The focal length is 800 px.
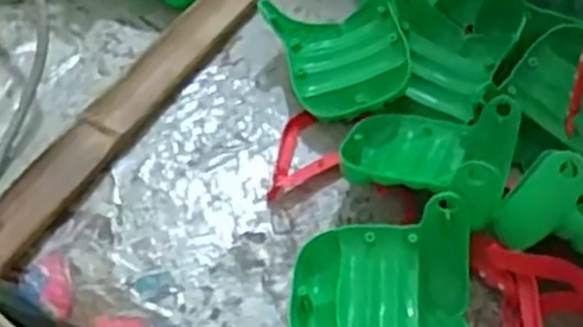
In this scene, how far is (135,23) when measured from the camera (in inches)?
22.73

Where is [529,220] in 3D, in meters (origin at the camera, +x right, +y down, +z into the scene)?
(0.128, 0.031, 0.432)

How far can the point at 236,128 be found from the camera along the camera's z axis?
1.729 ft

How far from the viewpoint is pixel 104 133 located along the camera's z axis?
50.0 centimetres

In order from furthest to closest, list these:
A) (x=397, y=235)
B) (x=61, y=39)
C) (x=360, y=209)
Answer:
(x=61, y=39) > (x=360, y=209) > (x=397, y=235)

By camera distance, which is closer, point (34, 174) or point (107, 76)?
point (34, 174)

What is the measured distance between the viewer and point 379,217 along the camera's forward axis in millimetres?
500

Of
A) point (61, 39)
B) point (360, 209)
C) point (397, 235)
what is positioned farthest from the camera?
point (61, 39)

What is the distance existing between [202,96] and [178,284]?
0.14m

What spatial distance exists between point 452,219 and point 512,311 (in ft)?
0.21

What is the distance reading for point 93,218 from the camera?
0.48 meters

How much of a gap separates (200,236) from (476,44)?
0.766 feet

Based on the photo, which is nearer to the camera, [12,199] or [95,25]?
[12,199]

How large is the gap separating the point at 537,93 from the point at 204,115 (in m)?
0.22

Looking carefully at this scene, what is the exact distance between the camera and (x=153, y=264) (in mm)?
467

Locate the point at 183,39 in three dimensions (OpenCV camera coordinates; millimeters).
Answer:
(-76, -87, 562)

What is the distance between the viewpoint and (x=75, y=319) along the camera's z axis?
452mm

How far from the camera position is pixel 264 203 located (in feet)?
1.62

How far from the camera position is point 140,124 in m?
0.52

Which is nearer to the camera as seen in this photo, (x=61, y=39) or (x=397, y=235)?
(x=397, y=235)

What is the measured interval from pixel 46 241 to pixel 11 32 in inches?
6.88

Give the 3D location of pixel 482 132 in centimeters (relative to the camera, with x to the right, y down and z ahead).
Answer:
(12.0, -2.0, 49.7)
